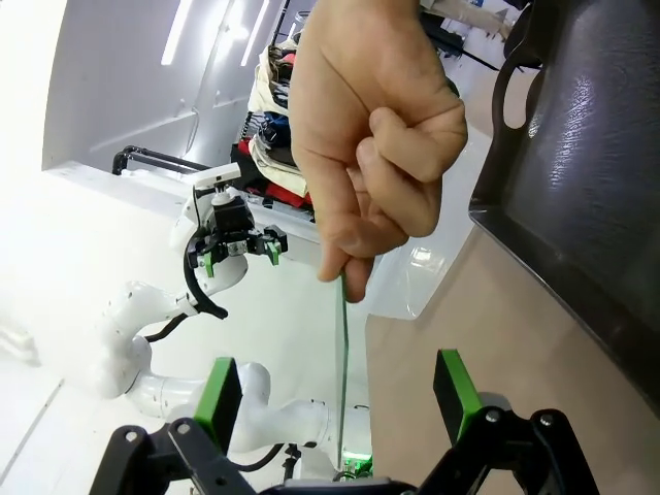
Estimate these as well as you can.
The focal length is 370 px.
The range from the camera to the spot at pixel (79,135) is 1.91 m.
In this image, the depth of the spot at pixel (432,27) is roughly 2.76 m.
In this photo, of the spot at pixel (367,14) and the spot at pixel (54,477), the one closer to the camera is the spot at pixel (367,14).
Checking the spot at pixel (222,132) against the spot at pixel (38,91), the one with less depth is the spot at pixel (38,91).
